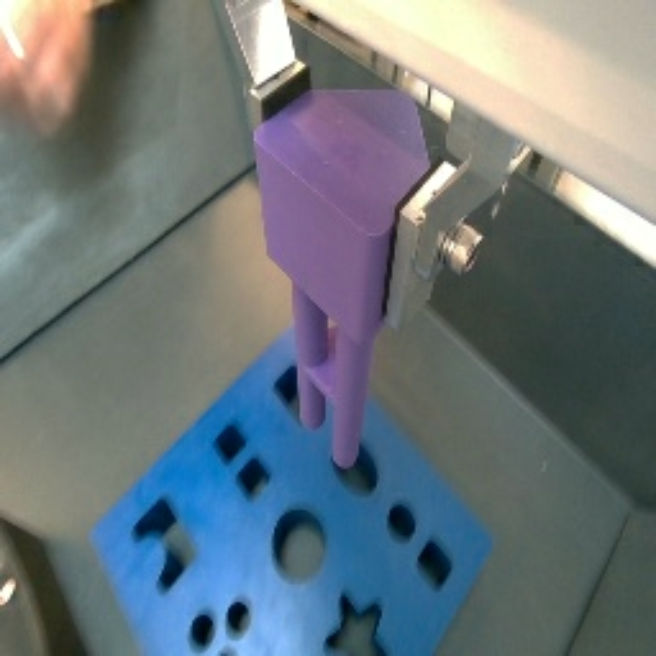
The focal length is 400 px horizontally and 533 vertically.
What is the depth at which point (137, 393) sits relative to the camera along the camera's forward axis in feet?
1.388

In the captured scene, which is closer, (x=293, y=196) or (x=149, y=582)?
(x=293, y=196)

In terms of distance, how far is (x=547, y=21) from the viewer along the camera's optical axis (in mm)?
64

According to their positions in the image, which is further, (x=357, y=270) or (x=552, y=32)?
(x=357, y=270)

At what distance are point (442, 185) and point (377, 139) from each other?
0.100ft

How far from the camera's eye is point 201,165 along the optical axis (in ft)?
1.792

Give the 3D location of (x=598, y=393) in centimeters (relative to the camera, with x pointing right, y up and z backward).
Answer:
(24.2, -4.3, -34.6)

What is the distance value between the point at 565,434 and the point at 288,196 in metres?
0.377

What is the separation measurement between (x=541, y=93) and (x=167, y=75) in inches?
21.96

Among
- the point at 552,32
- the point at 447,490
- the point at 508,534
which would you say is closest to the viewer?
the point at 552,32

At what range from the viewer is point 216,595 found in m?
0.294

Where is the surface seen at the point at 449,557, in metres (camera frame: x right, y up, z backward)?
(0.099, -0.132, -0.304)

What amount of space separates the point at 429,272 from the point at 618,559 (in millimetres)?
344

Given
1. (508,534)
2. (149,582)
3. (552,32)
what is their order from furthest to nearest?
(508,534) → (149,582) → (552,32)

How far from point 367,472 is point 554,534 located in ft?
0.567

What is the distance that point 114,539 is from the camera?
312 mm

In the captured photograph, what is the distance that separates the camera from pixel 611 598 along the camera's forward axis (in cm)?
30.9

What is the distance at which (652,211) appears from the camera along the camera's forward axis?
6.4cm

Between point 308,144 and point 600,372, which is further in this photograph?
point 600,372

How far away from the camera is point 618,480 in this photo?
0.364 meters

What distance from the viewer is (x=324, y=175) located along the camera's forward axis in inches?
4.78

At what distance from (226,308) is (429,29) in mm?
415

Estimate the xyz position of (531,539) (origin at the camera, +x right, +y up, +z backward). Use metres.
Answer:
(0.189, -0.142, -0.354)
